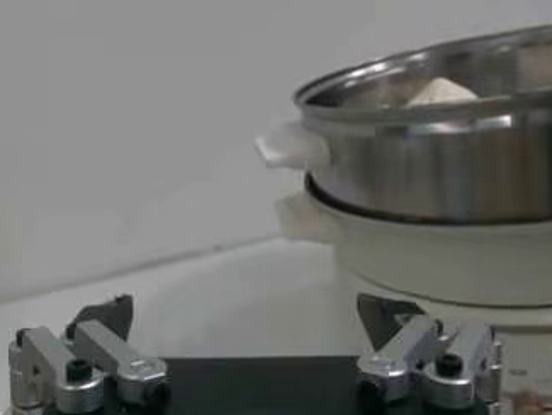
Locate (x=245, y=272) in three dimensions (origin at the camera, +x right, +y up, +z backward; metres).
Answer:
(-0.039, -0.077, -0.672)

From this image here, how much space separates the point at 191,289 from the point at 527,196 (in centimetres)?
42.0

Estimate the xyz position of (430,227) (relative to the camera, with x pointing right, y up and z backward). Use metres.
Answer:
(0.090, -0.011, -0.341)

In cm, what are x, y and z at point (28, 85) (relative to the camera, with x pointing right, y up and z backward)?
(-30.1, 14.7, -64.0)

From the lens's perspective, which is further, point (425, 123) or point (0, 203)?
point (0, 203)

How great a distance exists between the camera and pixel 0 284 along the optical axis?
0.708 meters

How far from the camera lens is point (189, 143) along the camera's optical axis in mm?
701

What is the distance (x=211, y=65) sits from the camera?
0.677m

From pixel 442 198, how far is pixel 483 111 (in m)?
0.055

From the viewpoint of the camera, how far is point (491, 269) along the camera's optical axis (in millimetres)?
340

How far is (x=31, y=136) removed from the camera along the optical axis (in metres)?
0.660

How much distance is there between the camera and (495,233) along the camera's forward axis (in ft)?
1.072

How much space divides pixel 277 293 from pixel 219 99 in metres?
0.252

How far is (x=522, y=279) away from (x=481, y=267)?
22 mm

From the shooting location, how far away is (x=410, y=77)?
0.523m

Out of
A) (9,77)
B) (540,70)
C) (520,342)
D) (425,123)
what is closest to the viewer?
(425,123)

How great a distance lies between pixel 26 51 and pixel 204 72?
0.707ft

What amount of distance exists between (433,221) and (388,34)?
43.3 cm

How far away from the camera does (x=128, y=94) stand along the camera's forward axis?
0.667 metres

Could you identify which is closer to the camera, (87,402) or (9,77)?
(87,402)

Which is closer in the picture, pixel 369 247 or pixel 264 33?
pixel 369 247

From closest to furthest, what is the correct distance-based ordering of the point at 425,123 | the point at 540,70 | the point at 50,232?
the point at 425,123
the point at 540,70
the point at 50,232

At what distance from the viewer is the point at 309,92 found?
0.459 metres
